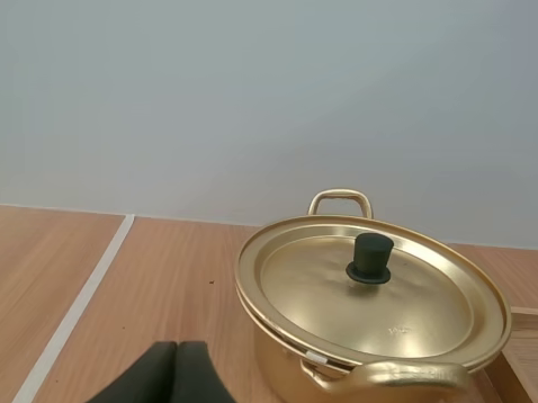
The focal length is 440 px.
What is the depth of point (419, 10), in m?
0.373
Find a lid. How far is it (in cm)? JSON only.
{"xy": [356, 289], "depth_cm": 27.0}
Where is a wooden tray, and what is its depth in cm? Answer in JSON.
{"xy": [536, 376], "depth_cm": 30.5}
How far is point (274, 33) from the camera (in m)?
0.391
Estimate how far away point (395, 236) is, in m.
0.336
